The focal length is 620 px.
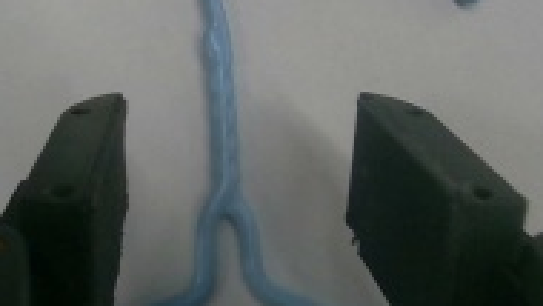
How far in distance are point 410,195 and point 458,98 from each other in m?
0.054

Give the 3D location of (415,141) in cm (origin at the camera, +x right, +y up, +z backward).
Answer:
(1.9, 0.2, -8.5)

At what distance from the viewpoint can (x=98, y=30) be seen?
0.421ft

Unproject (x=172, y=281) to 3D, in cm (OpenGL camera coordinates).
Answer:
(-2.0, -2.6, -12.4)

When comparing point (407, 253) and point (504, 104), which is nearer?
point (407, 253)

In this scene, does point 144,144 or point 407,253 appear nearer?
point 407,253

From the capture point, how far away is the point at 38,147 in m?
0.125

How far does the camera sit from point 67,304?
75 millimetres

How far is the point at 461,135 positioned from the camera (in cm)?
13.0

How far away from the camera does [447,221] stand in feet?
0.248

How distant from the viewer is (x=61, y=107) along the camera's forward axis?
126 mm

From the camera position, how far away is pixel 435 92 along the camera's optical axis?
5.14 inches

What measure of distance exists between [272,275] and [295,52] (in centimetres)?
4.5

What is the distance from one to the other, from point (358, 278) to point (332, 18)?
2.08 inches

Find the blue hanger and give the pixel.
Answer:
(218, 127)

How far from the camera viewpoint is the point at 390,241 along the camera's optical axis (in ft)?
0.291

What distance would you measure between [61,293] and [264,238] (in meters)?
0.057

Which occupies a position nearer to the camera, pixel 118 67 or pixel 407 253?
pixel 407 253
